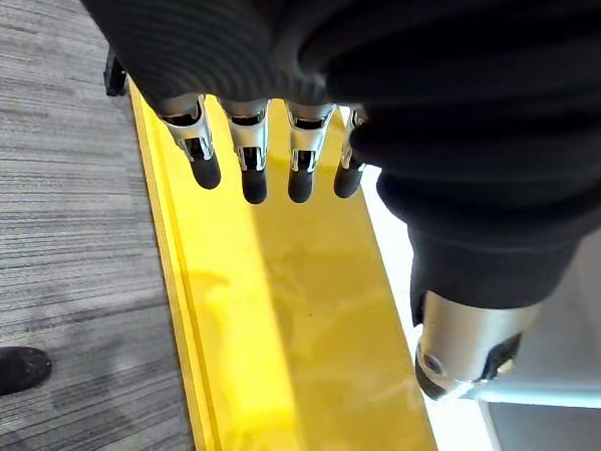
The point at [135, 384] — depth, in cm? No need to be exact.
51 centimeters
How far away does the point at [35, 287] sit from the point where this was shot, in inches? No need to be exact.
19 inches
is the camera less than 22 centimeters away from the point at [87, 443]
No
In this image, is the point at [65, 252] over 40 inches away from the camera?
No
